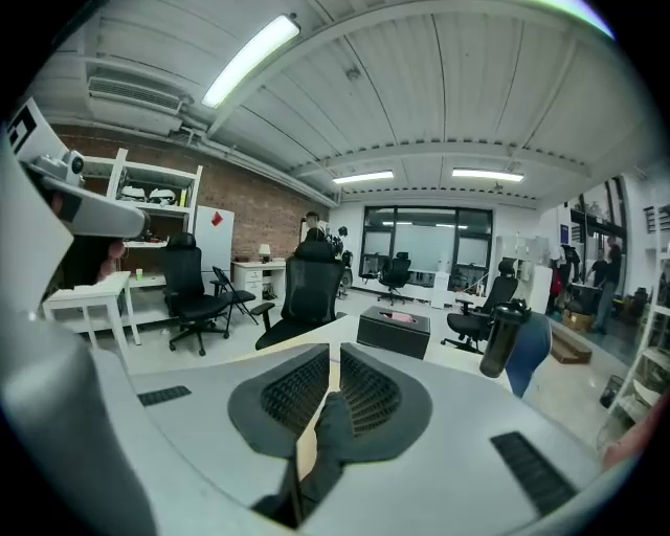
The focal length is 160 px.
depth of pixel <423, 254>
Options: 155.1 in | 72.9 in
155.1 in
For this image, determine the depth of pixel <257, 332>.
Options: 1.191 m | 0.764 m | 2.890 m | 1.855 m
1.855 m
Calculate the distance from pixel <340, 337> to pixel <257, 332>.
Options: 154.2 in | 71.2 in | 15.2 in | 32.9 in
71.2 in
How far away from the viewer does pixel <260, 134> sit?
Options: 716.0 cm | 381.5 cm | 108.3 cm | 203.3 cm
203.3 cm
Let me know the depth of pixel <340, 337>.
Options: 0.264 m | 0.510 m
0.510 m
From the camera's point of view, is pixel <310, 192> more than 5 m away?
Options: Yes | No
No
